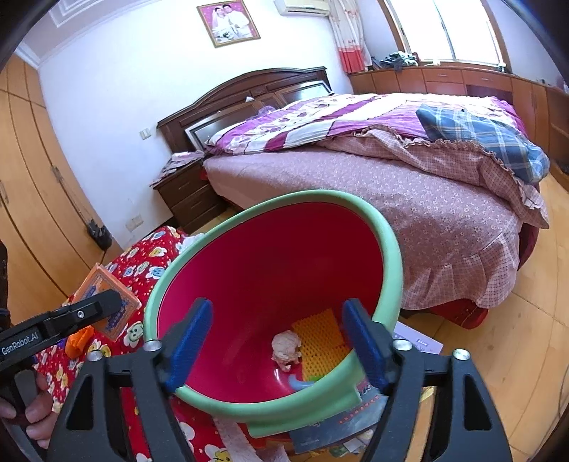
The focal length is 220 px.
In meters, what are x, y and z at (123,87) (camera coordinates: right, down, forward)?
(-1.383, -1.375, 1.189)

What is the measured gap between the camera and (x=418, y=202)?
0.374 m

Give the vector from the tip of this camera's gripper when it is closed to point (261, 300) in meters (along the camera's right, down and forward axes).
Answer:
(-0.030, 0.053, 0.211)

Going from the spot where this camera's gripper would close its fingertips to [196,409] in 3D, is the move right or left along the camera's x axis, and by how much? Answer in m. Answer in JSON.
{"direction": "left", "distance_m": 0.074}

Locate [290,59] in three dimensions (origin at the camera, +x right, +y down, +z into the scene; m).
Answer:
(0.124, -2.131, 1.891)

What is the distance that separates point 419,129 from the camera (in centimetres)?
45.9

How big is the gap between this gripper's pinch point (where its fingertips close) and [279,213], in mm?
163

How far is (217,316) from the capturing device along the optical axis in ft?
0.946

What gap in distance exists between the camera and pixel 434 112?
36.2cm

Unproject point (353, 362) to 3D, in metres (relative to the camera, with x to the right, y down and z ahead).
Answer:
(0.040, 0.065, 0.104)

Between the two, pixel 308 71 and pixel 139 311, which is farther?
pixel 308 71

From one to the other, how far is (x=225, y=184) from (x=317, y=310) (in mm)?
1161

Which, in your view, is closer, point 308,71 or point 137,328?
point 137,328

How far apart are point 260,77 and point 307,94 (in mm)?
596

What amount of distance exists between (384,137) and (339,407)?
1.956 feet

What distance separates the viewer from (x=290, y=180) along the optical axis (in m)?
0.720

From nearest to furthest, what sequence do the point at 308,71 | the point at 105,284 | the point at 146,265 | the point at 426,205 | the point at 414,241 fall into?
the point at 105,284, the point at 146,265, the point at 426,205, the point at 414,241, the point at 308,71

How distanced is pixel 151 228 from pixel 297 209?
1.996 meters

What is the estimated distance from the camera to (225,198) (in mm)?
1633

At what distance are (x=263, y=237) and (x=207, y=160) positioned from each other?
156.6cm

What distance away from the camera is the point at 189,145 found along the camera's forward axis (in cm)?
174.0

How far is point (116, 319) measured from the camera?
0.129m

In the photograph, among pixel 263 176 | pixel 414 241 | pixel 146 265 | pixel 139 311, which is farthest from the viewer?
pixel 263 176

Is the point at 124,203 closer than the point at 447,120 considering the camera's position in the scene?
No

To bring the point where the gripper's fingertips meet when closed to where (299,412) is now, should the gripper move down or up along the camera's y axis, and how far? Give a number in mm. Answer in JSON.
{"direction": "down", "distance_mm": 60}

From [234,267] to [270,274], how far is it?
0.055m

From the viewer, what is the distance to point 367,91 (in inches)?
90.99
